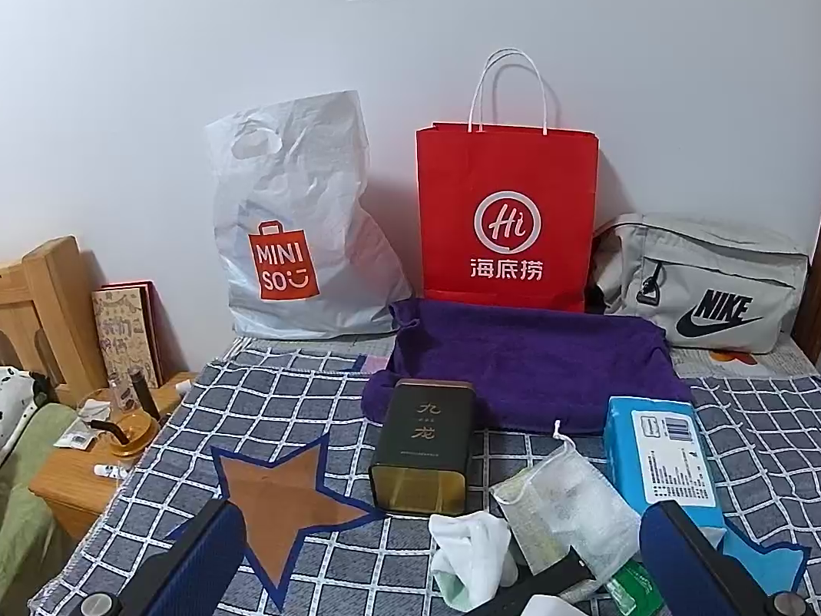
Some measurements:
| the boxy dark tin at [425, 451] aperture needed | 7.8 cm |
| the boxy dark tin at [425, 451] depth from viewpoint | 37.9 cm |
